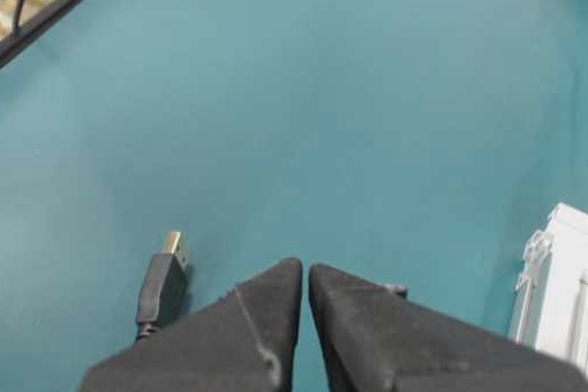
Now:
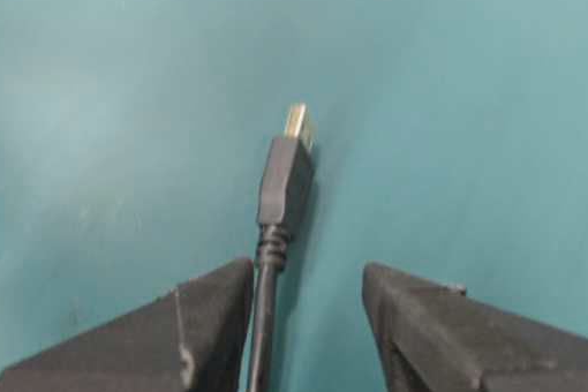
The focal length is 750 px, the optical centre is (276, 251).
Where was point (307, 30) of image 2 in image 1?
[187, 176]
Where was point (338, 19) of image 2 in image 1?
[213, 168]
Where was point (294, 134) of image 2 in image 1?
[170, 252]
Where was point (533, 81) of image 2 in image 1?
[369, 219]
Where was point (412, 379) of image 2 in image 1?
on the gripper
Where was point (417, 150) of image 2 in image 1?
hidden
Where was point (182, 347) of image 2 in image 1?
on the gripper
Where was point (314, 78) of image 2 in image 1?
[191, 213]
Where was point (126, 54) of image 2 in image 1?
[35, 191]
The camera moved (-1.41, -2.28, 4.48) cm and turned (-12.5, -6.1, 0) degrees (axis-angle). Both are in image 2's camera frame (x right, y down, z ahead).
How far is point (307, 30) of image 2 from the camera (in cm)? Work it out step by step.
In image 1: (187, 176)
Lens distortion: small
With the camera's turn undone = (187, 176) rotated by (12.5, 6.1, 0) degrees = (265, 5)
Parallax in x = 265 - 307 = -42 px
Pixels from centre = 265 - 276 = -11 px
Depth = (focal length * move right - pixels from centre * move ahead) / parallax = (750 * (-1.41) - (-11) * 4.48) / (-42) = (-1057.5 - (-49.28)) / (-42) = -1008.22 / (-42) = 24.0 cm
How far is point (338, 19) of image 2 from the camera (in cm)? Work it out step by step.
In image 1: (213, 168)
Lens distortion: small
With the camera's turn undone = (213, 168) rotated by (12.5, 6.1, 0) degrees = (292, -4)
Parallax in x = 292 - 338 = -46 px
Pixels from centre = 292 - 276 = 16 px
Depth = (focal length * move right - pixels from centre * move ahead) / parallax = (750 * (-1.41) - 16 * 4.48) / (-46) = (-1057.5 - 71.68) / (-46) = -1129.18 / (-46) = 24.5 cm
